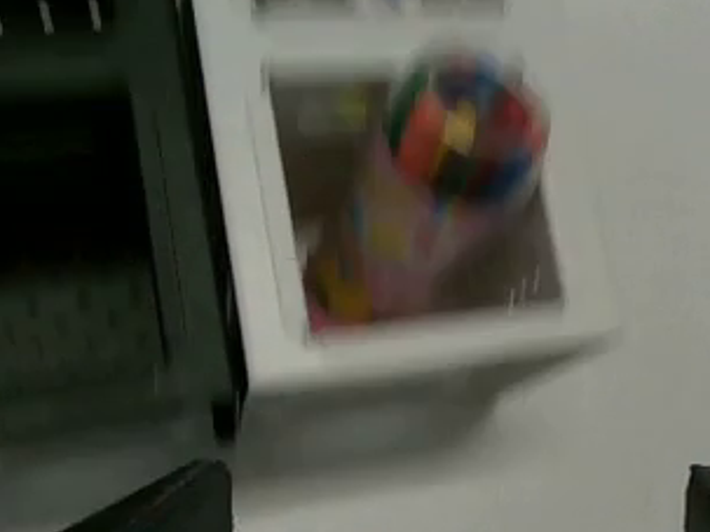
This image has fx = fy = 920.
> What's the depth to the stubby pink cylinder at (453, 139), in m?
0.244 meters
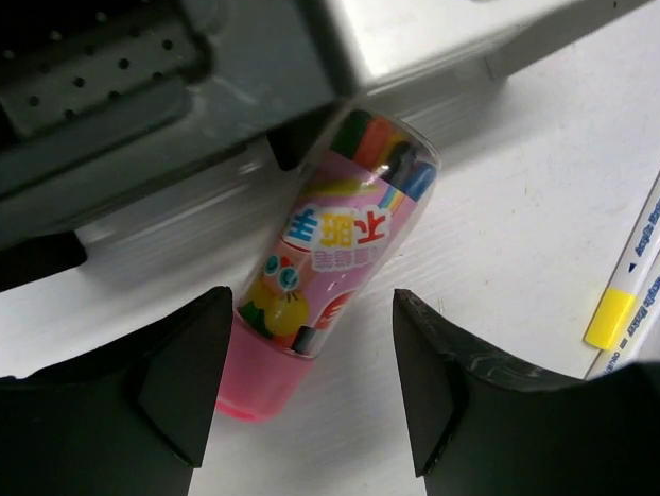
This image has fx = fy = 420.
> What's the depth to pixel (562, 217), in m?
0.207 meters
